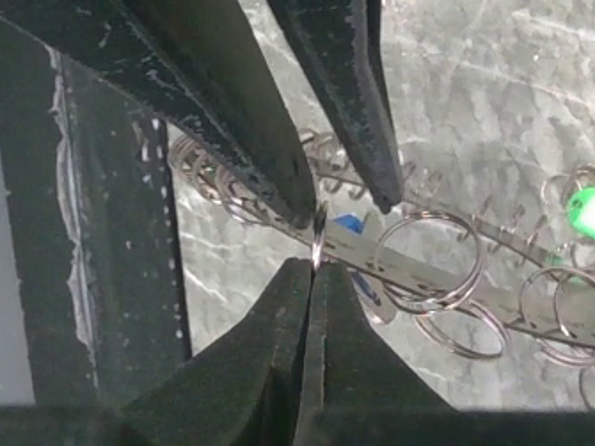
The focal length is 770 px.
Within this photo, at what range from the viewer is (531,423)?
0.033 metres

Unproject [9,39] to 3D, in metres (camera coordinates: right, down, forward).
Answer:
(-0.173, -0.110, 0.468)

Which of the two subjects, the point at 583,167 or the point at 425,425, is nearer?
the point at 425,425

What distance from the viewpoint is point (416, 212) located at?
38.1cm

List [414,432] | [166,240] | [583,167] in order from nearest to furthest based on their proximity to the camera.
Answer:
[414,432] → [583,167] → [166,240]

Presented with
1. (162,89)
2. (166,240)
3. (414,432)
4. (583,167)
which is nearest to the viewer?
(414,432)

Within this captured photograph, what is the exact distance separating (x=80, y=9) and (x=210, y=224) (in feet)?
1.115

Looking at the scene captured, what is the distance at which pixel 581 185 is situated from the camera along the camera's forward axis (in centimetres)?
34.7

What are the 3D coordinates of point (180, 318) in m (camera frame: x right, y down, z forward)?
(-0.067, 0.055, 0.453)

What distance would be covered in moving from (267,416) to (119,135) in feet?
1.283

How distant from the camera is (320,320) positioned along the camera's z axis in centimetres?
10.9

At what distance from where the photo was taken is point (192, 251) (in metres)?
0.443

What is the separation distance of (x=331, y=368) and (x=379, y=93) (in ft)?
0.163

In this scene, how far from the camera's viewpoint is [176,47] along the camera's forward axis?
10.8 centimetres

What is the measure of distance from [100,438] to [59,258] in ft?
1.521

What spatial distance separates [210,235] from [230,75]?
0.316 m

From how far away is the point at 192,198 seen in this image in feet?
1.435

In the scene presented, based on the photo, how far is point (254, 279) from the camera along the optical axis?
429mm

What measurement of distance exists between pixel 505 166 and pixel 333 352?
0.286 meters

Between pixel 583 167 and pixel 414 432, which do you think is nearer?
pixel 414 432

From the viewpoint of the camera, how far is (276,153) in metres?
0.135

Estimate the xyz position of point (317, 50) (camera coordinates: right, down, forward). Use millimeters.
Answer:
(3, -25, 108)

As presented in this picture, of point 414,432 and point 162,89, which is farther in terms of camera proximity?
point 162,89
